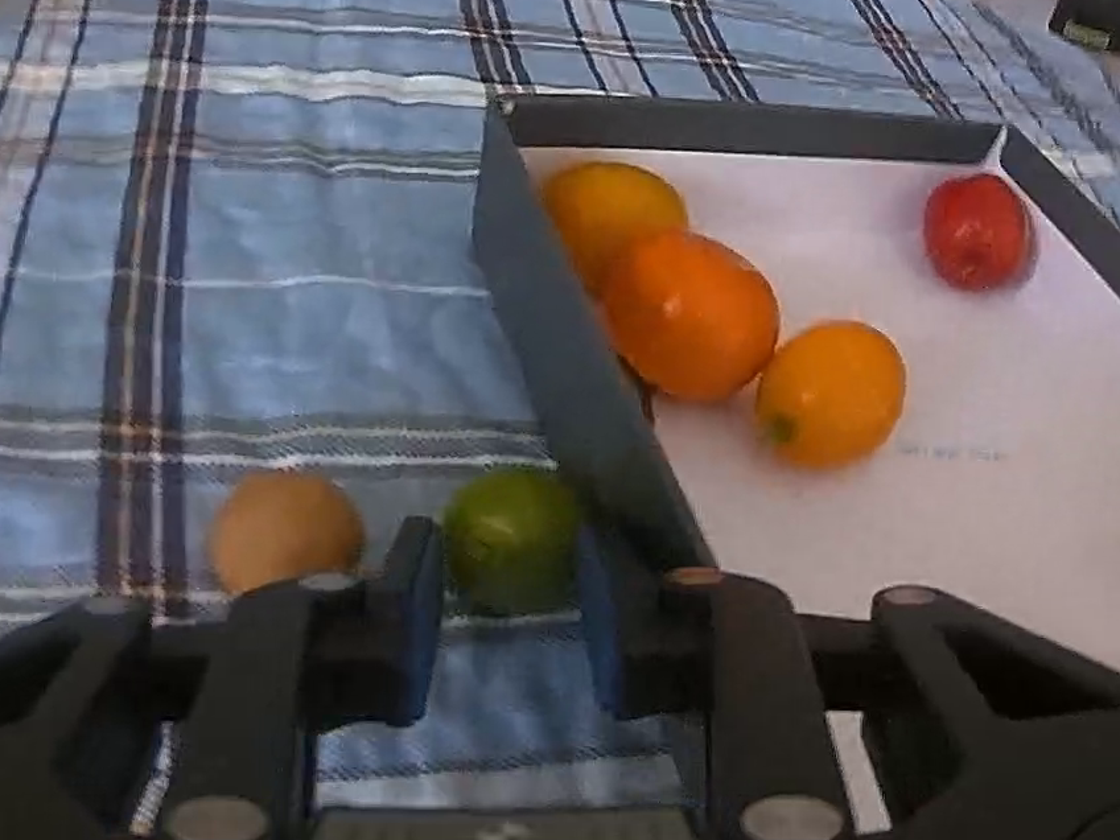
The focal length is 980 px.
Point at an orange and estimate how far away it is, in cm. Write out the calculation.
Position in the image: (686, 308)
Opposite edges: (624, 249), (751, 376)
Size in pixels = sqrt((751 - 624)^2 + (376 - 249)^2) = 180 px
Physical size ≈ 3.8 cm
Depth = focal length * physical size / size in pixels = 980 * 3.8 / 180 = 20.7 cm
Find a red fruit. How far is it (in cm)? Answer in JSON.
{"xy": [979, 230], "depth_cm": 26.1}
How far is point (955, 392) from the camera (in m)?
0.236
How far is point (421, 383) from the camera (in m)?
0.211
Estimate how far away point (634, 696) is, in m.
0.091
